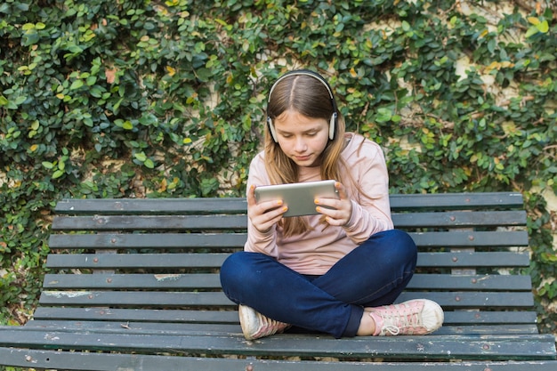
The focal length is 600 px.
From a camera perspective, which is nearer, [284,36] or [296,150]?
[296,150]

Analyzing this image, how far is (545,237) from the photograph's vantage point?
323 cm

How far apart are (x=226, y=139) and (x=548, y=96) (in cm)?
175

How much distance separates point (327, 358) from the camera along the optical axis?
10.4ft

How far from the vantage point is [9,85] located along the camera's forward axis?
3.47 m

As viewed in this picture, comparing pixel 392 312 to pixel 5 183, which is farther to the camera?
pixel 5 183

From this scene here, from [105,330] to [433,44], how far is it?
2218mm

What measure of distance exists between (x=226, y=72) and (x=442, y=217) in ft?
4.87

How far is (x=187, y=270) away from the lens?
3.25 m

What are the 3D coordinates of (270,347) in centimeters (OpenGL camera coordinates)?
(-3, -57, -211)

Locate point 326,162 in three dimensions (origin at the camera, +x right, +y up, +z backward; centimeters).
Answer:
(19, 9, -237)

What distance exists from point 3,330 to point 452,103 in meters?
2.44

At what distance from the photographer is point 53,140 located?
347 centimetres

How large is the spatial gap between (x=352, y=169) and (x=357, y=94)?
38.8 inches

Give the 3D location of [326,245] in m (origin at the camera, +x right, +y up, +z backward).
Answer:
(0.20, -0.25, -2.47)

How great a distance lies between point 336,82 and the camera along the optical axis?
331 centimetres

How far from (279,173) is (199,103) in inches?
45.7

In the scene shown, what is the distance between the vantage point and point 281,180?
7.98 ft

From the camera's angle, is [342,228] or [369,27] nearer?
[342,228]

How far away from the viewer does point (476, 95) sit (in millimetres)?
3230

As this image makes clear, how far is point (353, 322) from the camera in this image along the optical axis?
2.17 metres
